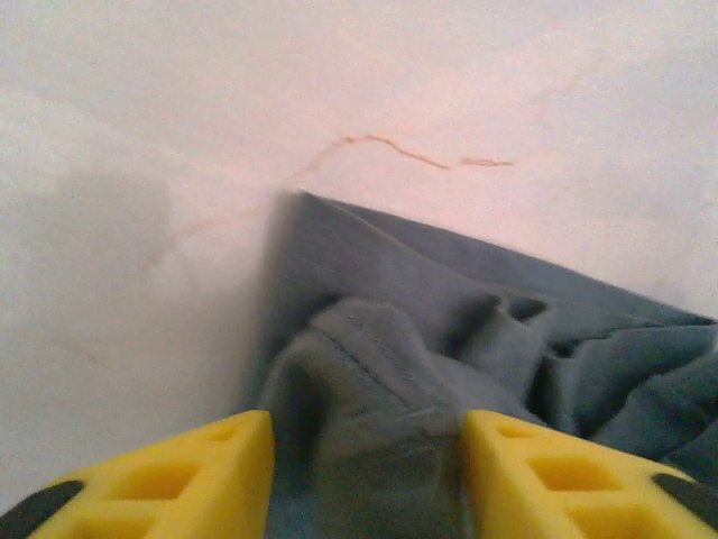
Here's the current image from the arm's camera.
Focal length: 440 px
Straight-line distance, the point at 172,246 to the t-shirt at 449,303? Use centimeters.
8.3 centimeters

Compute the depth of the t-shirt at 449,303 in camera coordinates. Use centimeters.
14.1 centimeters

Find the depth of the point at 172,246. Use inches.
4.2 inches

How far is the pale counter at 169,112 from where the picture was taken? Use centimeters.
10.4 centimeters

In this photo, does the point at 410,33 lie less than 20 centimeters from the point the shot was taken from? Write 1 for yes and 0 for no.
1

